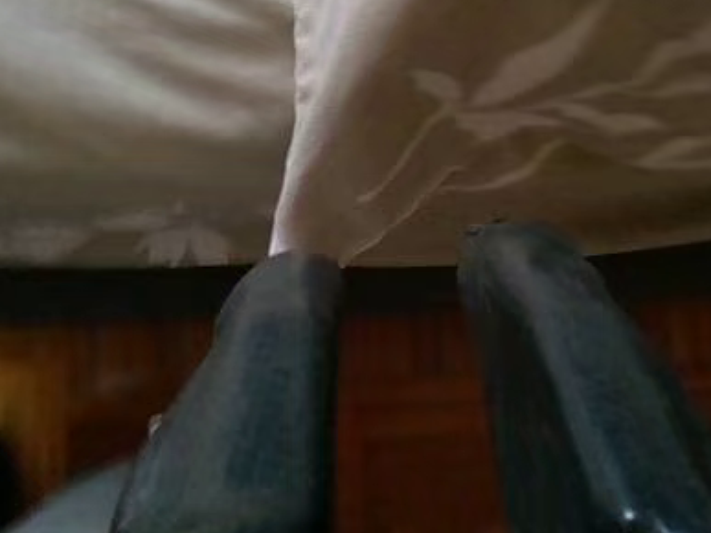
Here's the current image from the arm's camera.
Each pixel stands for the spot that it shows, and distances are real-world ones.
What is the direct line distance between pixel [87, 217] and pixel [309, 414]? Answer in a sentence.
They're about 223 mm apart.
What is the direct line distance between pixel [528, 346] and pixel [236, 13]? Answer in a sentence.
They're about 141 mm apart.
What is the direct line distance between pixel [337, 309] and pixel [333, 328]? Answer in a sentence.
They're about 5 mm apart.
